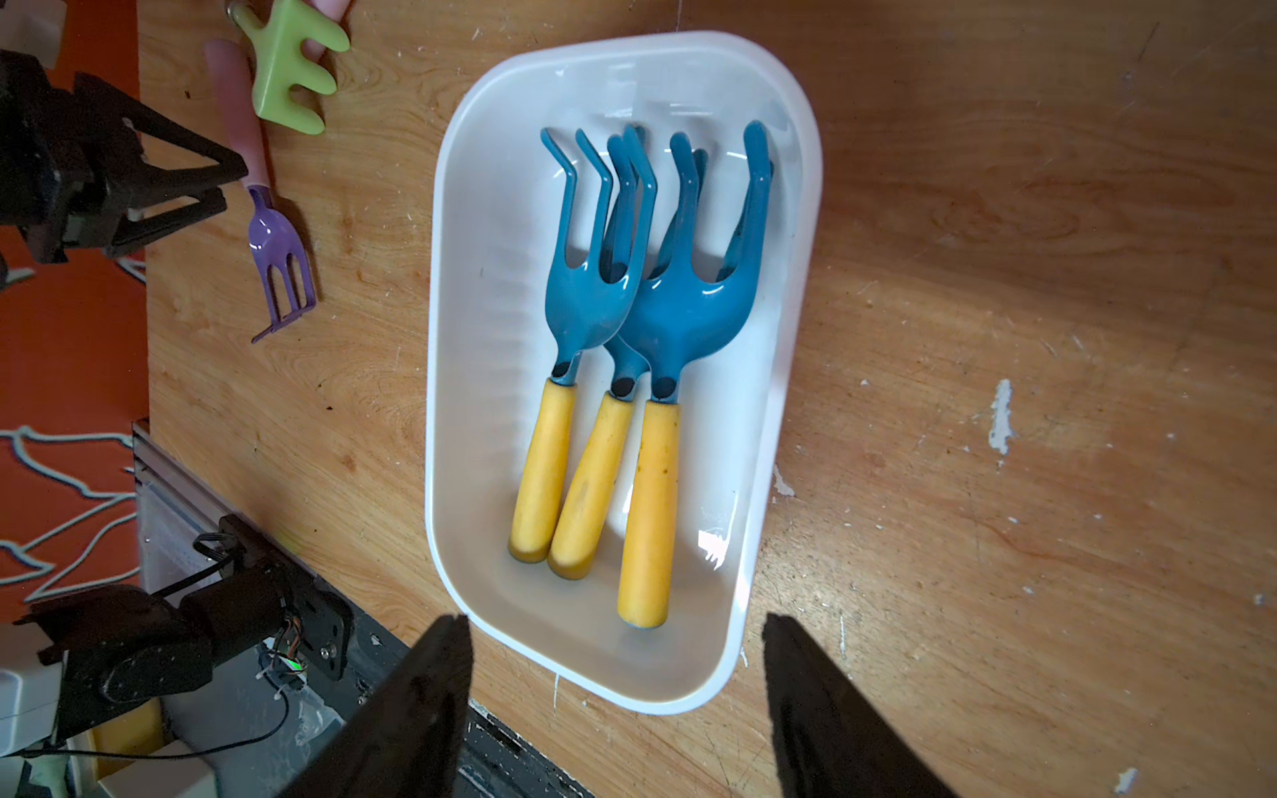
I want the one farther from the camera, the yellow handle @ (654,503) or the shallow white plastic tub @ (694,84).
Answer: The yellow handle.
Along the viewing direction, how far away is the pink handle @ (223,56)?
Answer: 34.0 cm.
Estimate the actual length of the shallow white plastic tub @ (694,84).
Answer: 24.6 cm.
